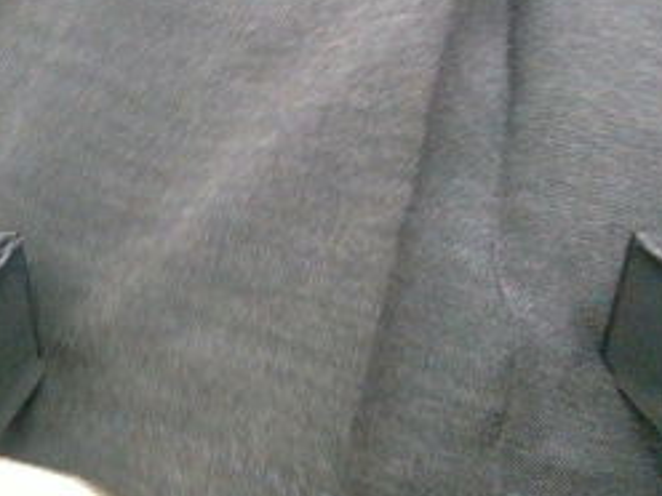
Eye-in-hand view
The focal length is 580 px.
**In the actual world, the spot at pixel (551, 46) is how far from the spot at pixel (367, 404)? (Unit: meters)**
0.088 m

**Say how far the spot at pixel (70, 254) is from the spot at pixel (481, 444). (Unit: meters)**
0.075 m

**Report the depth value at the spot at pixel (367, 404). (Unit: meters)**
0.085 m

